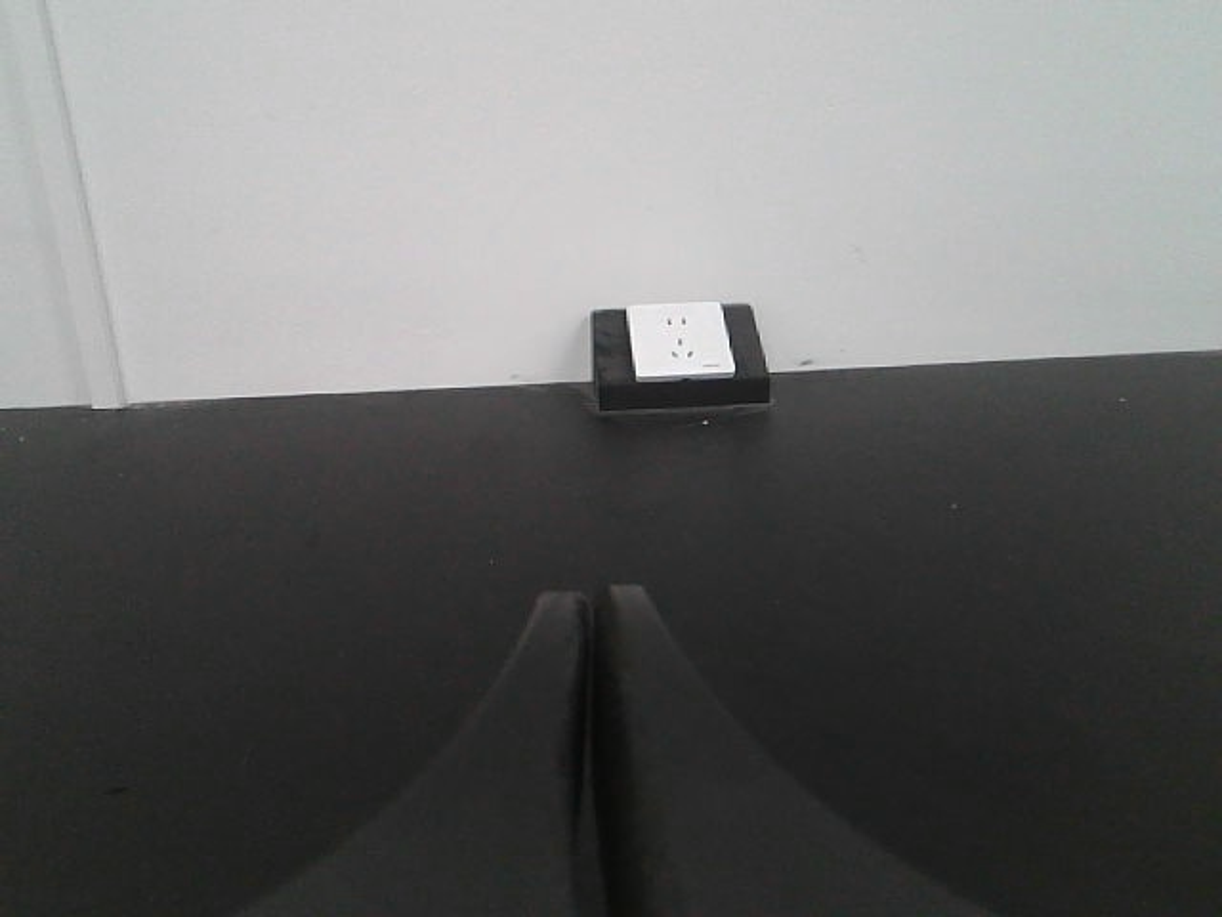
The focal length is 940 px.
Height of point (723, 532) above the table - 0.0 centimetres
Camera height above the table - 26.7 centimetres
